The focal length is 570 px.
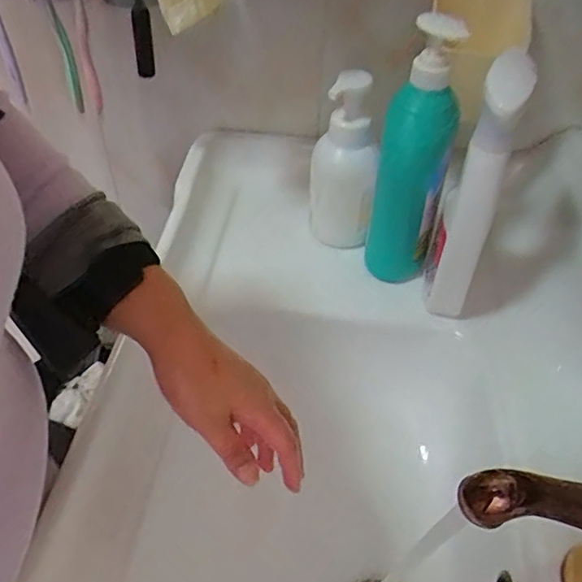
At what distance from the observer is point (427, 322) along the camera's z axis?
59.0 cm

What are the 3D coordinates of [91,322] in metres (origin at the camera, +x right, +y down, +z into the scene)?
(-0.134, 0.021, 0.382)

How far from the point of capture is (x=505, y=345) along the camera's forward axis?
0.551 meters

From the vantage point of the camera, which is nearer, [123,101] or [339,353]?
[339,353]

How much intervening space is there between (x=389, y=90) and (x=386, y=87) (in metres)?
0.010

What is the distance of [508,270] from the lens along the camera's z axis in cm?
69.9

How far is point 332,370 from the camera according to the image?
2.095 ft

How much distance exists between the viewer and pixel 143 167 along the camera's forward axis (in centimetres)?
77.8

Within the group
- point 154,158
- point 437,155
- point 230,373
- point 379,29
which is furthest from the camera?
point 154,158

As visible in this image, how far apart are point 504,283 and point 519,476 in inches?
16.92

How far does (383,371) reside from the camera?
0.610 meters

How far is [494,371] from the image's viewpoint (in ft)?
1.815

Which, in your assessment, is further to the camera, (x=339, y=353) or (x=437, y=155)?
(x=339, y=353)

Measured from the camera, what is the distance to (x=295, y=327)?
2.208 feet

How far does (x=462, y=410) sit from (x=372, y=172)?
0.856 ft

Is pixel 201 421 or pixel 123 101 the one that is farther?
pixel 123 101

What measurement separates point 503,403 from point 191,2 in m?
0.476

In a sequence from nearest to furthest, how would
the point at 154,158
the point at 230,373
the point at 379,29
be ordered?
1. the point at 230,373
2. the point at 379,29
3. the point at 154,158

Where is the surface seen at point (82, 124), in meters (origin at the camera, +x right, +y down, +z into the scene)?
(-0.253, -0.201, 0.686)

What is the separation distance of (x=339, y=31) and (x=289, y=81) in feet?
0.307

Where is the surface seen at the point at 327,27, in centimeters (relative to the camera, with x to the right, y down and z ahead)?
(4.5, -31.9, 68.4)

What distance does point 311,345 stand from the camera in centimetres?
65.9

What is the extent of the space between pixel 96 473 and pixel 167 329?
6.58 inches
